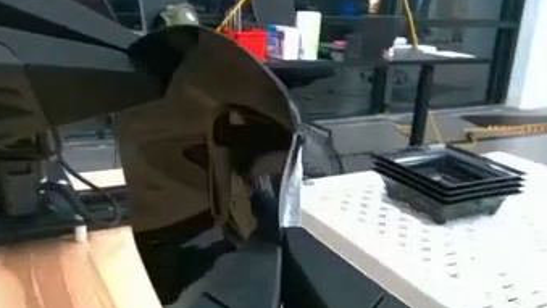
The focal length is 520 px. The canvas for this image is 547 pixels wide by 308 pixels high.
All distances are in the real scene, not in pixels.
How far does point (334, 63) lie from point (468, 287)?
2.382m

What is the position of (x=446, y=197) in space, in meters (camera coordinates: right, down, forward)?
(0.093, 0.024, 0.290)

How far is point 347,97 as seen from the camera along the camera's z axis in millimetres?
4380

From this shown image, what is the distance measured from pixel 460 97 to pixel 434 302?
5.251m

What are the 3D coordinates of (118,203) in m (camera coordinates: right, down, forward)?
(-0.180, 0.058, 0.594)

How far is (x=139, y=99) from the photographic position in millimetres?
146

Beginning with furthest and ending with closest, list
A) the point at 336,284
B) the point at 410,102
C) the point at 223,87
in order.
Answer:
the point at 410,102
the point at 223,87
the point at 336,284

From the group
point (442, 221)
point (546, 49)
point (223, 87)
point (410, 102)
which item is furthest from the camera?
point (546, 49)

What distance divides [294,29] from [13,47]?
2335mm

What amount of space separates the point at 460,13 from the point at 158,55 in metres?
5.193

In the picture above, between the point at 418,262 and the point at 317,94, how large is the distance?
4021 mm

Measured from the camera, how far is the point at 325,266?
0.084 meters

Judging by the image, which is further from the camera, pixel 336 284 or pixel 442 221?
pixel 442 221

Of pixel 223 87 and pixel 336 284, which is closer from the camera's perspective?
pixel 336 284

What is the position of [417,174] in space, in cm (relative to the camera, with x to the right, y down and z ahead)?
(8.2, 1.2, 30.6)

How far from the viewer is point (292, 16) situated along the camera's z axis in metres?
2.929

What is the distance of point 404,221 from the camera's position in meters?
0.295

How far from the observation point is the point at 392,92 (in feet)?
14.865

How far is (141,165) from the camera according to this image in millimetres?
153

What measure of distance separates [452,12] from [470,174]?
4935 millimetres

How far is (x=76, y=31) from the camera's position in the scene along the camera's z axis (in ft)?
0.463

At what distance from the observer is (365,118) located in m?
4.471

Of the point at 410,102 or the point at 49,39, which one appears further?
the point at 410,102
